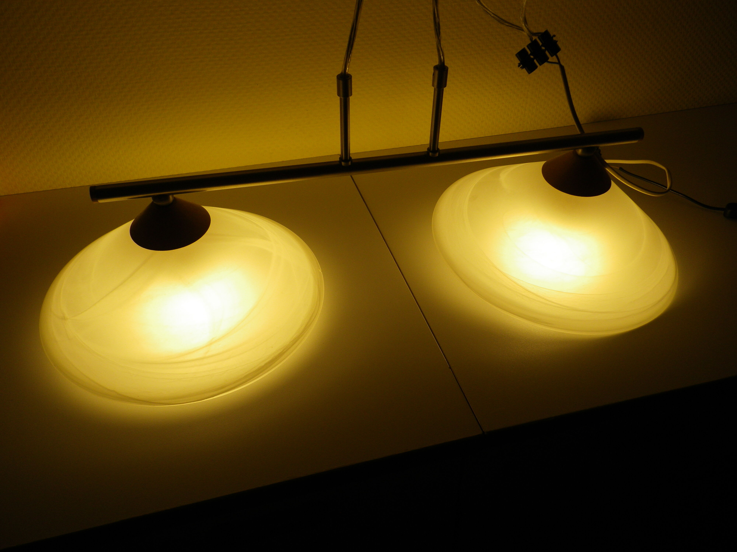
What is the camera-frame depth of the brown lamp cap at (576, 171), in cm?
68.0
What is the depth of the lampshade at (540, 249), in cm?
72.8
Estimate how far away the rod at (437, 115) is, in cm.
59.7
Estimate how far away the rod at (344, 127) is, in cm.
59.0
